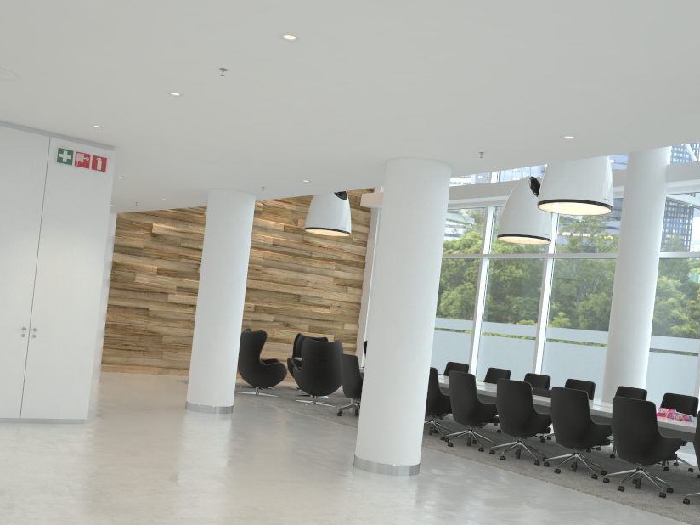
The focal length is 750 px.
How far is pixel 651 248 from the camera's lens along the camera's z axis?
12.4 meters

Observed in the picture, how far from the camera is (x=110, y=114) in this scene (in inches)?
277

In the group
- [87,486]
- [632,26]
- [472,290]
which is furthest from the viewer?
[472,290]

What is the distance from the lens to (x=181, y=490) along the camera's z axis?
5.64 meters

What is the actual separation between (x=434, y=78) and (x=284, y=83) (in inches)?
44.7

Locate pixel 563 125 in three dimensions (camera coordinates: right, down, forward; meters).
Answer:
(1.63, -1.04, 5.91)

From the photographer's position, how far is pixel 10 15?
482 centimetres

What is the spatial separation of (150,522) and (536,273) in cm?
1147

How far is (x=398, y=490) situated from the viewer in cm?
652

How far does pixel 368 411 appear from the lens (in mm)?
7352

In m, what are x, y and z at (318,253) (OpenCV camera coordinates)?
(-0.74, -0.20, 17.45)

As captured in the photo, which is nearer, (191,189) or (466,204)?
(191,189)

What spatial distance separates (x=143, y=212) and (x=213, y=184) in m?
5.24

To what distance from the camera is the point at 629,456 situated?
7734 mm

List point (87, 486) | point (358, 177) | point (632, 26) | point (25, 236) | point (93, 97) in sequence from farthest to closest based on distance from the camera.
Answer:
point (358, 177) > point (25, 236) > point (93, 97) > point (87, 486) > point (632, 26)

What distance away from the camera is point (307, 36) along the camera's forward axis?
465 centimetres

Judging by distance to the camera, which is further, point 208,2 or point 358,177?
point 358,177

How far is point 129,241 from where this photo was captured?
14812 millimetres

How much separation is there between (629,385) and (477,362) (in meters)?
3.97

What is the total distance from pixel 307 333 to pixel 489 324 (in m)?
4.22

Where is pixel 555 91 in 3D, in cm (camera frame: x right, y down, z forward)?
(136, -113, 516)

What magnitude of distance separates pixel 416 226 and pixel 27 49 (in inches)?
146

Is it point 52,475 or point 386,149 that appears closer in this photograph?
point 52,475
